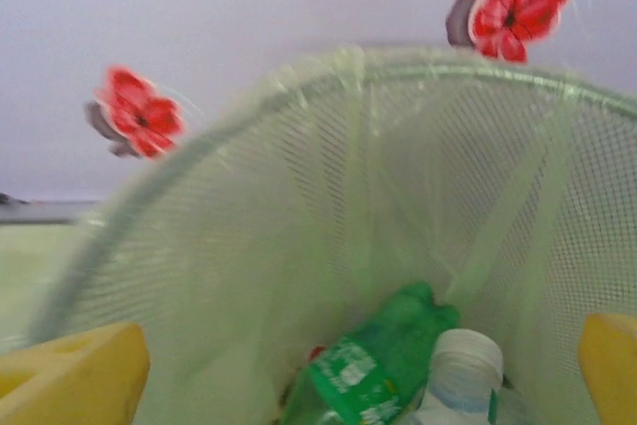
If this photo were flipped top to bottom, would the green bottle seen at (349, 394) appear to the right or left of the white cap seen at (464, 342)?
Left.
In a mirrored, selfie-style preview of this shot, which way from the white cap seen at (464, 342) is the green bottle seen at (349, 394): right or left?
Right.
